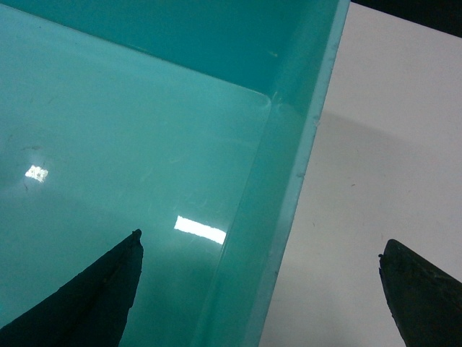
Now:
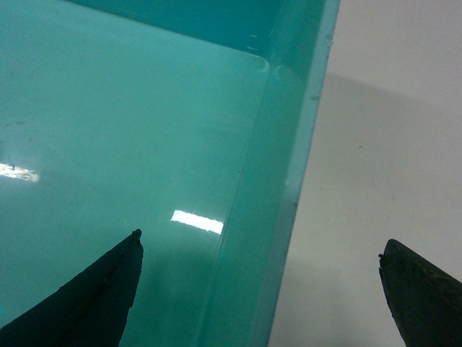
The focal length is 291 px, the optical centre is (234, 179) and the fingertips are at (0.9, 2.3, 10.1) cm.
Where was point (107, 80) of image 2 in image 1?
[118, 110]
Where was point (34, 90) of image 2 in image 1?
[49, 117]
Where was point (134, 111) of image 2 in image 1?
[142, 141]
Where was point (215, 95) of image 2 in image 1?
[219, 128]
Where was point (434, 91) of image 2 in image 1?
[426, 134]
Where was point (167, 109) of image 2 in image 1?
[174, 140]
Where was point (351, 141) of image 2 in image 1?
[344, 179]
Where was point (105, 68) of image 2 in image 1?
[117, 98]
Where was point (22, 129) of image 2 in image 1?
[37, 153]
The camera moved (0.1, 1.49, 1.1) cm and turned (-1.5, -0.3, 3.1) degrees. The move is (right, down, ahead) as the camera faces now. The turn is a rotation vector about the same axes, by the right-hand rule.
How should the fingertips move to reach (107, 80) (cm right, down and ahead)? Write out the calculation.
Match in image 1: (118, 110)
Lens distortion: small
With the camera's turn undone = (118, 110) rotated by (1.5, 0.3, -3.1) degrees = (115, 108)
Shift in y = 108 − 80 = 28 px
Pixels from centre = 108 − 179 = -71 px
Depth = (focal length × move down − pixels from centre × move ahead) ÷ shift = (291 × 1.49 − (-71) × 1.1) ÷ 28 = (433.59 − (-78.1)) ÷ 28 = 511.69 ÷ 28 = 18.3 cm
Right of the camera = (x − centre x) × depth ÷ focal length = (107 − 234) × 18.3 ÷ 291 = -8.0 cm
Down from the camera = (y − centre y) × depth ÷ focal length = (80 − 179) × 18.3 ÷ 291 = -6.2 cm
Offset = (right, down, depth) − fingertips = (-8.0, -6.2, 18.3) − (0.9, 2.3, 10.1) = (-8.9, -8.5, 8.2) cm
Is that point where the fingertips would close? no
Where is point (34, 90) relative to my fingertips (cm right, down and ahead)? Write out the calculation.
Match in image 1: (49, 117)
Lens distortion: small
With the camera's turn undone = (49, 117) rotated by (1.5, 0.3, -3.1) degrees = (47, 119)
Shift in y = 119 − 90 = 29 px
Pixels from centre = 119 − 179 = -60 px
Depth = (focal length × move down − pixels from centre × move ahead) ÷ shift = (291 × 1.49 − (-60) × 1.1) ÷ 29 = (433.59 − (-66)) ÷ 29 = 499.59 ÷ 29 = 17.2 cm
Right of the camera = (x − centre x) × depth ÷ focal length = (34 − 234) × 17.2 ÷ 291 = -11.8 cm
Down from the camera = (y − centre y) × depth ÷ focal length = (90 − 179) × 17.2 ÷ 291 = -5.3 cm
Offset = (right, down, depth) − fingertips = (-11.8, -5.3, 17.2) − (0.9, 2.3, 10.1) = (-12.7, -7.6, 7.1) cm
Is that point where the fingertips would close? no
